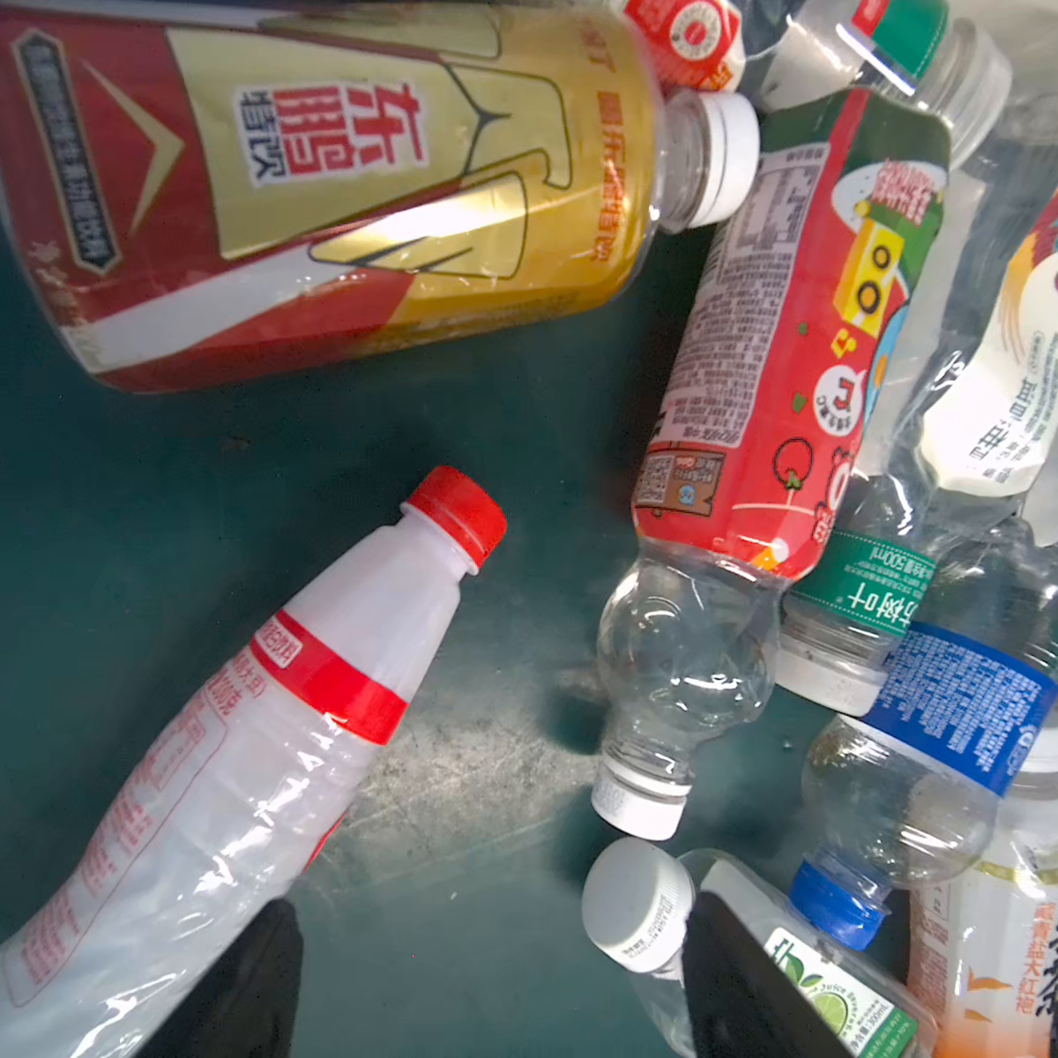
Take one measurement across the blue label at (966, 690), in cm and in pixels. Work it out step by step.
True size ~ 4.1 cm
Edge pixels: (931, 756), (990, 648)
Size in pixels = sqrt((990 - 931)**2 + (756 - 648)**2) = 123 px
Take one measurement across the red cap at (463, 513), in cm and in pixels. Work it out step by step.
True size ~ 2.9 cm
Edge pixels: (423, 480), (498, 542)
Size in pixels = sqrt((498 - 423)**2 + (542 - 480)**2) = 97 px
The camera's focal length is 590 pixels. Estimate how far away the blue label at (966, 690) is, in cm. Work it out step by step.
Depth = focal length * true size / size in pixels = 590 * 4.1 / 123 = 19.7 cm
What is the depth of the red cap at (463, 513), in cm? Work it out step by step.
Depth = focal length * true size / size in pixels = 590 * 2.9 / 97 = 17.6 cm
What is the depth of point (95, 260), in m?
0.114
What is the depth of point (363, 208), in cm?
12.4
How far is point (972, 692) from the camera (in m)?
0.207
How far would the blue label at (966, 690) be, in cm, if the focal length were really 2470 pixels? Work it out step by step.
Depth = focal length * true size / size in pixels = 2470 * 4.1 / 123 = 82.3 cm
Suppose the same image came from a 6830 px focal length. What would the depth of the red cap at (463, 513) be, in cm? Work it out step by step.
Depth = focal length * true size / size in pixels = 6830 * 2.9 / 97 = 204.2 cm
